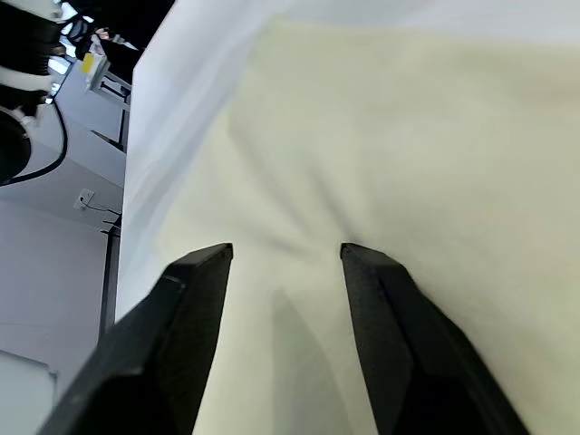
Between pixel x=417, y=295 and pixel x=298, y=237, the greater distance from the camera belongs to pixel x=298, y=237.
Depth comparison of pixel x=476, y=317 and pixel x=335, y=256: the farther is pixel x=335, y=256.
The 3D distance between pixel x=284, y=280 and pixel x=367, y=219 comes to 42mm.
The camera sees pixel x=461, y=234 at a depth of 78mm.
Pixel x=367, y=219 is at a depth of 98mm.
